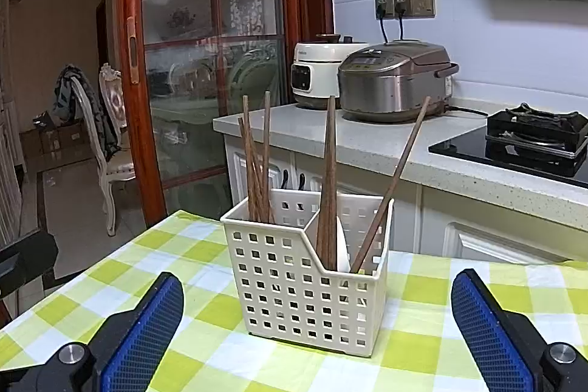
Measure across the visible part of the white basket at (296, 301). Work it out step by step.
Actual span ~ 16.1 cm
Edges: (292, 341), (312, 191)
Span in the image = sqrt((312 - 292)**2 + (341 - 191)**2) = 151 px
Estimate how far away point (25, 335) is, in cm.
34.7
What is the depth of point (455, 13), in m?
1.086
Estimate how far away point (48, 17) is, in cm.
382.4
